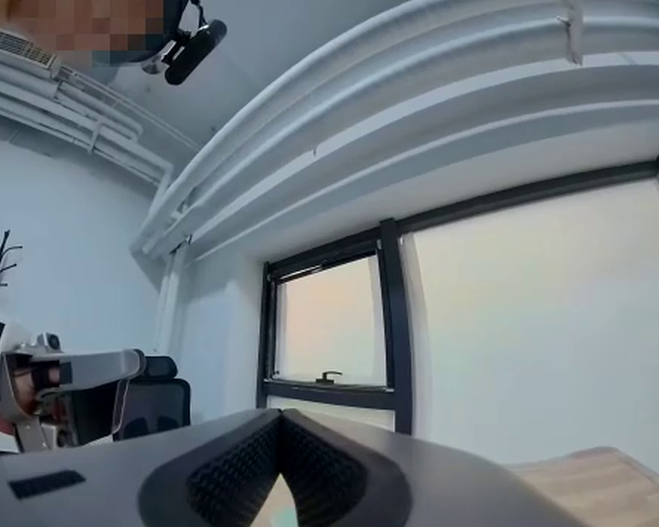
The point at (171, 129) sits 68 in from the camera.
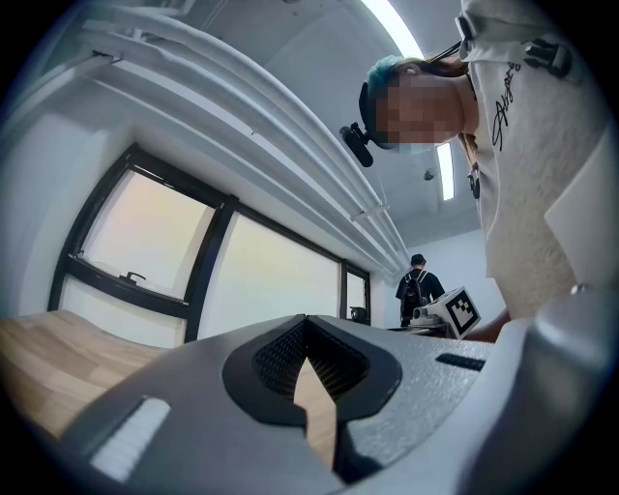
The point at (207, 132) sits 30 in from the camera.
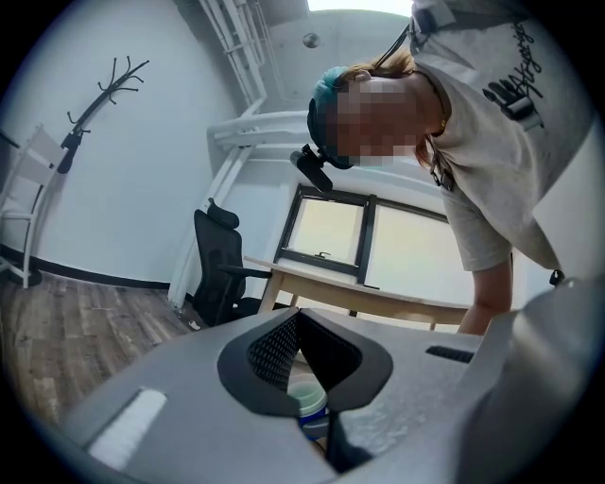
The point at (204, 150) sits 56 in from the camera.
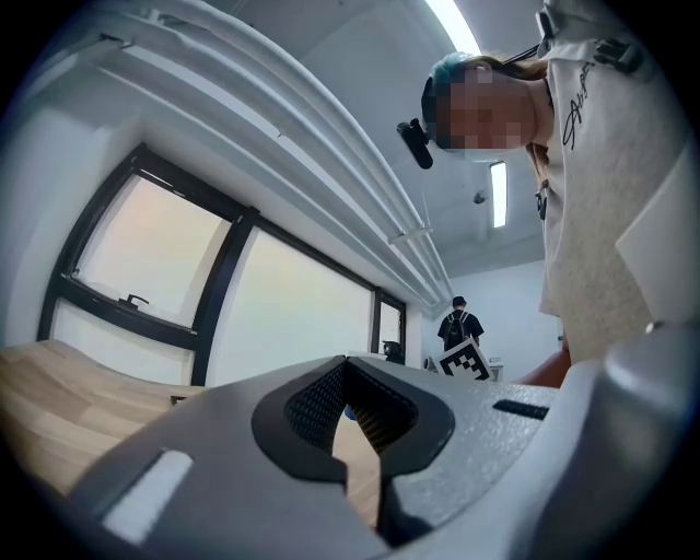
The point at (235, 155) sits 28 in from the camera.
